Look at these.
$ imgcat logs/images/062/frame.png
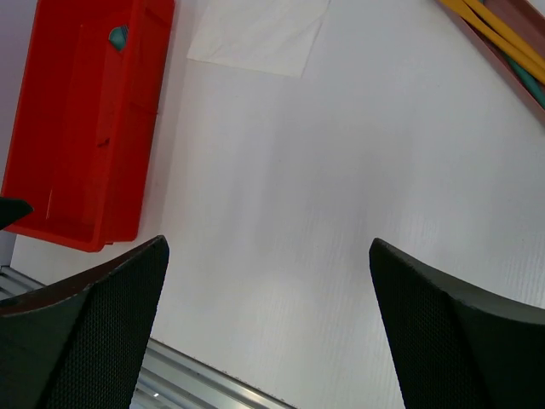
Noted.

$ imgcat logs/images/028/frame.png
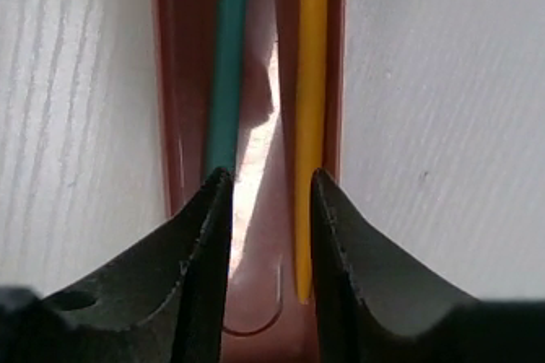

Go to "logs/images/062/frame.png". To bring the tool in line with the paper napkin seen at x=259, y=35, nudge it left.
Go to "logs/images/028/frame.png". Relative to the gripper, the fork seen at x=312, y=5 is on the right.
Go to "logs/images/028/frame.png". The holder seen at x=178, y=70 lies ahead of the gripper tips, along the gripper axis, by 3.5cm.
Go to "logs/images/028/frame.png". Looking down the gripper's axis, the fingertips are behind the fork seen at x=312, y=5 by 3.7cm.
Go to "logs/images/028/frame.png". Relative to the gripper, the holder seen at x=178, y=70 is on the left.
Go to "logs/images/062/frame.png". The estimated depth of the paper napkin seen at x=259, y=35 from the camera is 44.8cm.
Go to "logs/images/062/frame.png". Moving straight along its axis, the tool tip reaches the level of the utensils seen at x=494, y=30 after 24.1cm.
